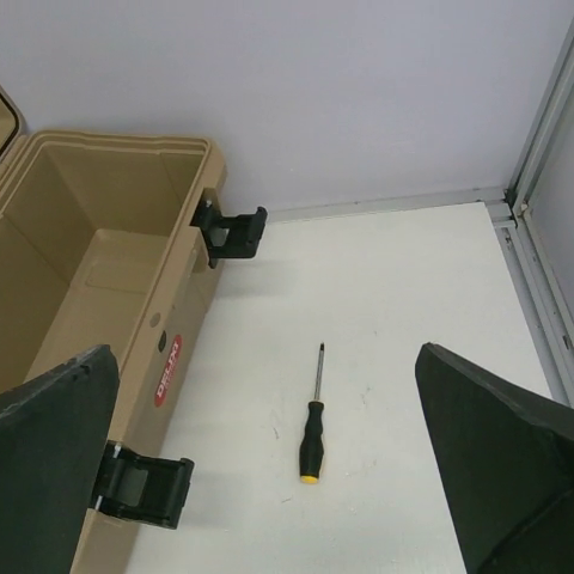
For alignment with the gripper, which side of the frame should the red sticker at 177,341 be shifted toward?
right

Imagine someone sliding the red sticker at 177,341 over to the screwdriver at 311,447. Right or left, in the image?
right

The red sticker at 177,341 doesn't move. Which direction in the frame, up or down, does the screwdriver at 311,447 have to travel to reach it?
up

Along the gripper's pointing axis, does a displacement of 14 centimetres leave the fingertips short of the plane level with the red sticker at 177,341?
yes

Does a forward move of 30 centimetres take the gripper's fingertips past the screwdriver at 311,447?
yes

